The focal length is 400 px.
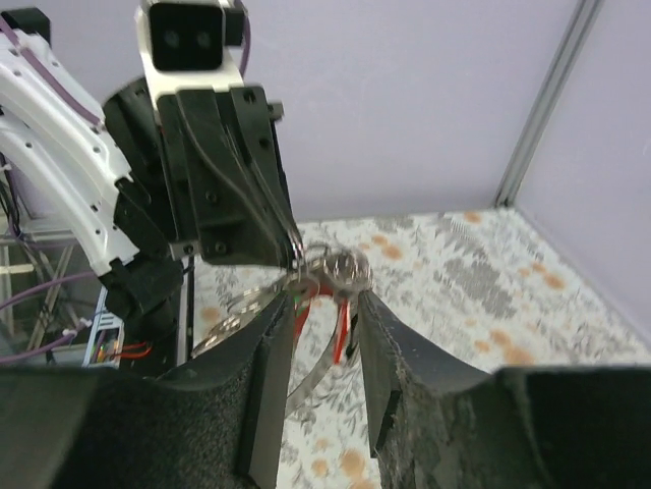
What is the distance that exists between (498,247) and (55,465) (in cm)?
84.8

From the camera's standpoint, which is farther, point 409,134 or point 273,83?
point 409,134

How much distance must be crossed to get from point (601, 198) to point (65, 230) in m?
0.977

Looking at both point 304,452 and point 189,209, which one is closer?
point 189,209

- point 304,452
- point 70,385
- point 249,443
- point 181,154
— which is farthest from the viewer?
point 304,452

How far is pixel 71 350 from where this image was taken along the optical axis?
53.8 cm

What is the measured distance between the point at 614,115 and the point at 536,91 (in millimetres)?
165

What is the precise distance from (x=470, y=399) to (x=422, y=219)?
0.827 m

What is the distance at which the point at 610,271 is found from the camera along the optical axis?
719 millimetres

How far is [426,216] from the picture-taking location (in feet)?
2.805

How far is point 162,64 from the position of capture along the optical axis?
0.229m

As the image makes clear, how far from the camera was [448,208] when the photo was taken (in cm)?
95.5

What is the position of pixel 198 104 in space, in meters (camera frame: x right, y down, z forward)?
(-0.072, -0.079, 0.218)

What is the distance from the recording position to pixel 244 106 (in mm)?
228

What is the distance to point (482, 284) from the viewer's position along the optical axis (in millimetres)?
707

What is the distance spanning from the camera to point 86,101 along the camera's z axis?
360 mm

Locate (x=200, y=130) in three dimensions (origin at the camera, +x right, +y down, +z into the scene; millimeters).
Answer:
(-69, -63, 213)
